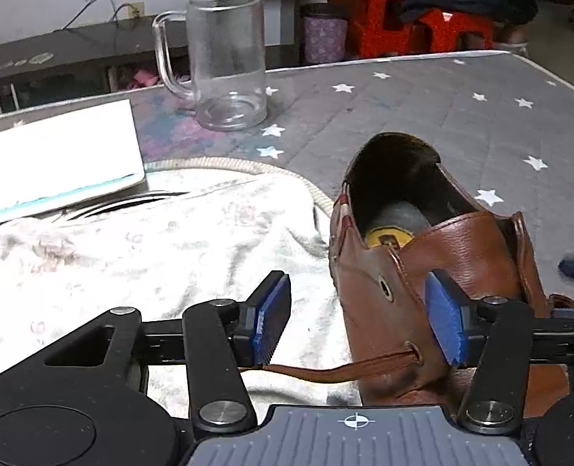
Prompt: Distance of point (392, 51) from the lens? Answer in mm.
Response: It's roughly 2053mm from the lens.

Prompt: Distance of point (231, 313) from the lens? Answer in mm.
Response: It's roughly 108mm from the lens.

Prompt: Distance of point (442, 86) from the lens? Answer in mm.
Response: It's roughly 528mm from the lens.

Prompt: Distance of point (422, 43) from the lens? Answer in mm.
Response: It's roughly 1757mm from the lens.

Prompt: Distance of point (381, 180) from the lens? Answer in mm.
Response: It's roughly 260mm from the lens.

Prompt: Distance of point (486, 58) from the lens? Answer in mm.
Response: It's roughly 618mm from the lens.

